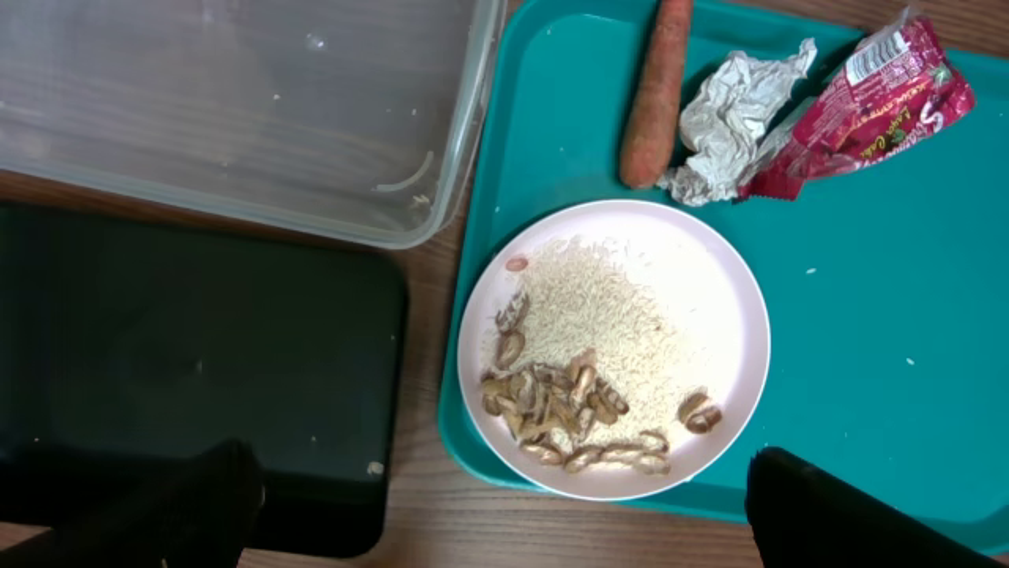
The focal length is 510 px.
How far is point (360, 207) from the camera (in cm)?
30.2
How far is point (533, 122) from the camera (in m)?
0.298
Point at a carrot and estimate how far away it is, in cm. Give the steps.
Location: (650, 133)
Opposite edges: (638, 89), (678, 97)
Apparent size = √((678 − 638)² + (97 − 89)²) = 41 px
Real size ≈ 2.2 cm
Distance = focal length × real size / apparent size = 510 × 2.2 / 41 = 27.4 cm
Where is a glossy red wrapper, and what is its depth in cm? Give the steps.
Location: (899, 93)
Opposite edges: (745, 198), (945, 55)
Apparent size = √((945 − 745)² + (198 − 55)²) = 246 px
Real size ≈ 12.5 cm
Distance = focal length × real size / apparent size = 510 × 12.5 / 246 = 25.9 cm
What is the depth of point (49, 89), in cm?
28.8
